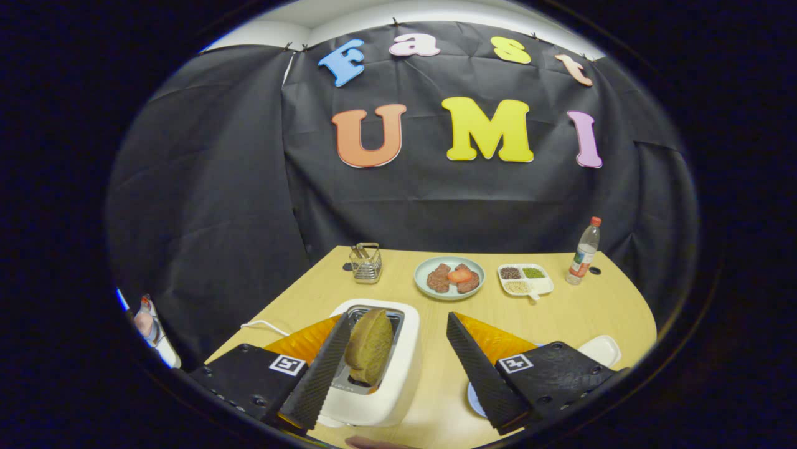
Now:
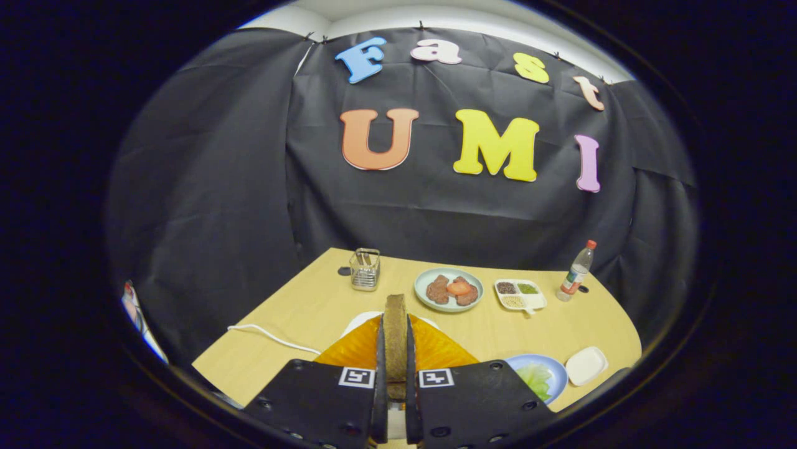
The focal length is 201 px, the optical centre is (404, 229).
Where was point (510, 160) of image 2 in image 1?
[503, 143]
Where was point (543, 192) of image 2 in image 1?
[542, 171]
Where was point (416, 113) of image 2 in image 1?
[403, 108]
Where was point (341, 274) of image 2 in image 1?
[345, 270]
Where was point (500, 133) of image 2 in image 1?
[490, 117]
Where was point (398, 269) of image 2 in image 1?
[400, 260]
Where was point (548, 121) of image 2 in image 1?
[537, 100]
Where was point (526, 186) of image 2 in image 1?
[524, 166]
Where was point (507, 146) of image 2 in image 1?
[499, 129]
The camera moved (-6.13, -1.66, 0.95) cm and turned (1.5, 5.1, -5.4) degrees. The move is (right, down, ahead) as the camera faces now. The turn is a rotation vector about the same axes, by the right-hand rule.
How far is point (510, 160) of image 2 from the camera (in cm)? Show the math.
Match in image 1: (503, 143)
Lens distortion: too large to triangulate
Estimated depth ≈ 68.4 cm
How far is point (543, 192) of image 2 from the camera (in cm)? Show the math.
Match in image 1: (542, 171)
Lens distortion: too large to triangulate
Estimated depth ≈ 68.7 cm
